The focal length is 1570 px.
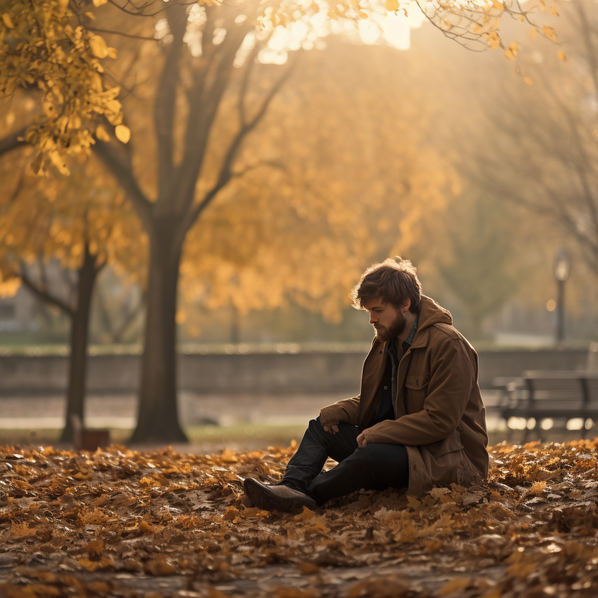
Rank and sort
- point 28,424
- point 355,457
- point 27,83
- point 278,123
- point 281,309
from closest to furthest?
1. point 355,457
2. point 27,83
3. point 278,123
4. point 28,424
5. point 281,309

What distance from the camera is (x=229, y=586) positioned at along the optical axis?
20.6 ft

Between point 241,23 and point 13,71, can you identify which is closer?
point 13,71

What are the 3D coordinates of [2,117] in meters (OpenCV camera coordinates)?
(-4.06, -2.49, 21.52)

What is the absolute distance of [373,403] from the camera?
29.1 ft

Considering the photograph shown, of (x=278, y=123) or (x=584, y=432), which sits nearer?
(x=584, y=432)

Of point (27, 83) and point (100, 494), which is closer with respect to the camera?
point (100, 494)

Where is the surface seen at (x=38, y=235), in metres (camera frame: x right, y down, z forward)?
(-4.26, -1.03, 25.61)

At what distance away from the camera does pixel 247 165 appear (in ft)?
84.9

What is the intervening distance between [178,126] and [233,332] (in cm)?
4411

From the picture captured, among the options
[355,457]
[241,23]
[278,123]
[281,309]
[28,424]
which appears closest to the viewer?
[355,457]

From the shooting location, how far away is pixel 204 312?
7462cm

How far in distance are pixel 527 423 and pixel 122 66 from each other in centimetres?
777

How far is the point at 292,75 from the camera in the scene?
25891 millimetres

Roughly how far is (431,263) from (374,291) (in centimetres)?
5508

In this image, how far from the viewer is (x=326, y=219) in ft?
91.5

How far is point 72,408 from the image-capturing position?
89.3 feet

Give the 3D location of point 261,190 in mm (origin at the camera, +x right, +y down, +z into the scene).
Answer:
(-642, -1856, 26734)

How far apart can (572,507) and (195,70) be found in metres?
16.3

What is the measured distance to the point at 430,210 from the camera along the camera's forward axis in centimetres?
2878

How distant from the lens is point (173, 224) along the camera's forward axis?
76.0 ft

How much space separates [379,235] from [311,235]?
33.2 m

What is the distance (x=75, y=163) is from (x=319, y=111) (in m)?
4.59
